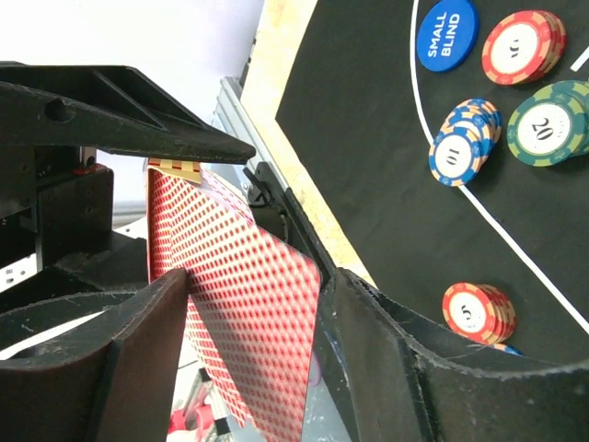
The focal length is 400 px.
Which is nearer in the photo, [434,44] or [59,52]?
[434,44]

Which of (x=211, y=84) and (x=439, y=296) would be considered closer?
(x=439, y=296)

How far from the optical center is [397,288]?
360mm

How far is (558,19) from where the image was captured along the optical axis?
0.233m

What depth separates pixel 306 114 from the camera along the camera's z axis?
1.508 feet

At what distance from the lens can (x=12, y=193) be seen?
6.14 inches

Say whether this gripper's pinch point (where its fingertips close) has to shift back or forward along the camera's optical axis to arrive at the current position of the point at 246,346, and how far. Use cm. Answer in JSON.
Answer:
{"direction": "back", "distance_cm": 3.1}

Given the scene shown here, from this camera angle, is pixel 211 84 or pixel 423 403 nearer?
pixel 423 403

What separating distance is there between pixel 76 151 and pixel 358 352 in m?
0.167

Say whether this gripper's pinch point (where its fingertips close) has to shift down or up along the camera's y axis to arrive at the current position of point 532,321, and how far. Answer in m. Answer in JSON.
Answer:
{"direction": "down", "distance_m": 0.035}

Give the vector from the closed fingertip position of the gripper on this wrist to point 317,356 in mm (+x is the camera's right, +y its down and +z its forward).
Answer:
(40, 131, 321)

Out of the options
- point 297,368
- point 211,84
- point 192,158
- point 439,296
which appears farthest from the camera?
point 211,84

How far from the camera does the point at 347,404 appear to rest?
0.426m

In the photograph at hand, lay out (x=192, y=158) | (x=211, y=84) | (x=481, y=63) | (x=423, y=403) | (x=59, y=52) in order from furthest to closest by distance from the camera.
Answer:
(x=211, y=84)
(x=59, y=52)
(x=481, y=63)
(x=192, y=158)
(x=423, y=403)

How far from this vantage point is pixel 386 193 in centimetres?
36.2

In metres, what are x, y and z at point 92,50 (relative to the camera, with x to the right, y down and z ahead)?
(-0.281, -0.237, 0.534)

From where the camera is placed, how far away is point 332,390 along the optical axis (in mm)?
447

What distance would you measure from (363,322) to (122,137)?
0.111m

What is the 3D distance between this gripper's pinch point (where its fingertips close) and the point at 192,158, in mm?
63

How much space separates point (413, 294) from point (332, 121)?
191mm

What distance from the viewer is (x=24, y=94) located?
12.5 cm

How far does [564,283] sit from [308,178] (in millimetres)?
278

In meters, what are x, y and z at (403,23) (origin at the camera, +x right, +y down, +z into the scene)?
(0.087, -0.158, 0.328)

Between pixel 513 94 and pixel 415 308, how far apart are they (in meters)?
0.177

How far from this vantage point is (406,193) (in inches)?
13.47

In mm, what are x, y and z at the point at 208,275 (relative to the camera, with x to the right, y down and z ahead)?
(-29, 18, 130)

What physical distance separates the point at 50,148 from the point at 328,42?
0.316 m
